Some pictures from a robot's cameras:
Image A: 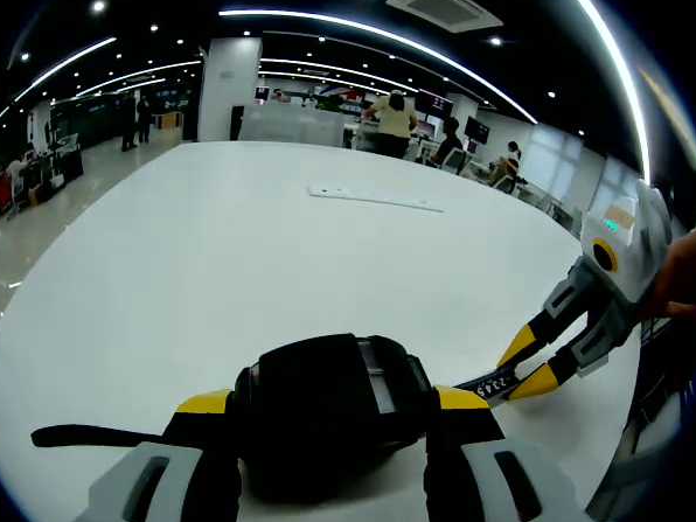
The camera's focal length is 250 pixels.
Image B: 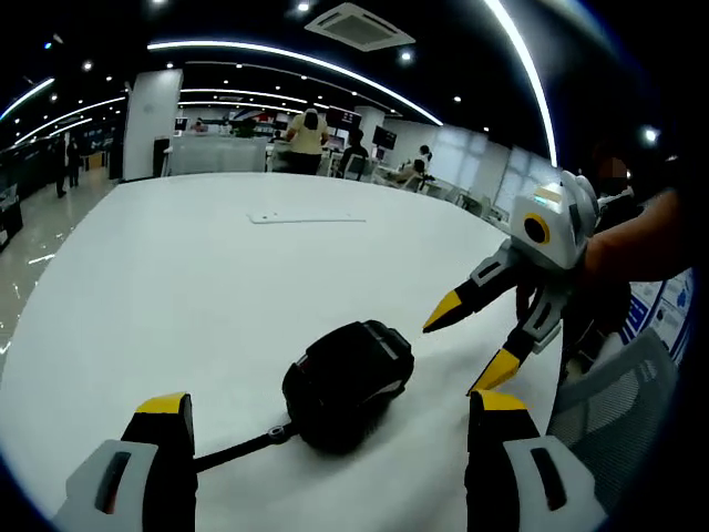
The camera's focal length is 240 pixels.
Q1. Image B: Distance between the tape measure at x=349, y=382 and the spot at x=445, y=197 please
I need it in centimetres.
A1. A straight line from the tape measure at x=349, y=382 to the spot at x=445, y=197 would be 622.8 centimetres long.

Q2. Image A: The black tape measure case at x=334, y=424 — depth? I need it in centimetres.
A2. The distance between the lens and the black tape measure case at x=334, y=424 is 6.3 centimetres.

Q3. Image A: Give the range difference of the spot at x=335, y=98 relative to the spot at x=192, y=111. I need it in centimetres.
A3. Compared with the spot at x=192, y=111, the spot at x=335, y=98 is farther from the lens by 125.0 centimetres.

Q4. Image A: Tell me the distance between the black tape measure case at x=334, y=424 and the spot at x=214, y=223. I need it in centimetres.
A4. Measured point to point, the black tape measure case at x=334, y=424 and the spot at x=214, y=223 are 30.4 centimetres apart.

